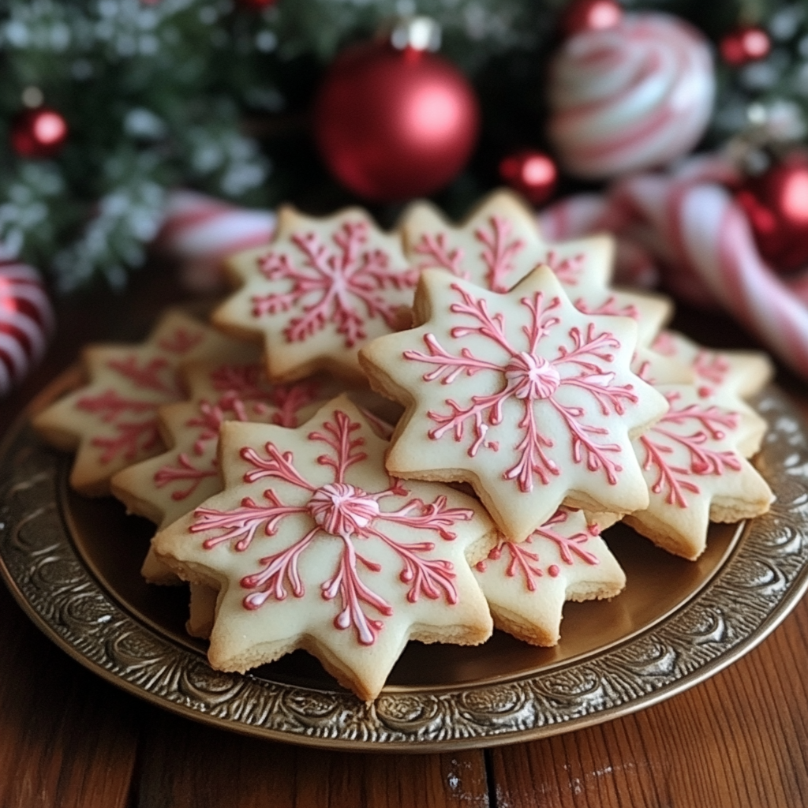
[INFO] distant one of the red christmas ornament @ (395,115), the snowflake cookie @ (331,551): The red christmas ornament.
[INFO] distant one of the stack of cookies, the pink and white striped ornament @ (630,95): The pink and white striped ornament.
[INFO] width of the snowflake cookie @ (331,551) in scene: 86 mm.
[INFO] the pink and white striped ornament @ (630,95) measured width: 72 mm.
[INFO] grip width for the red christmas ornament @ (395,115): 63 mm.
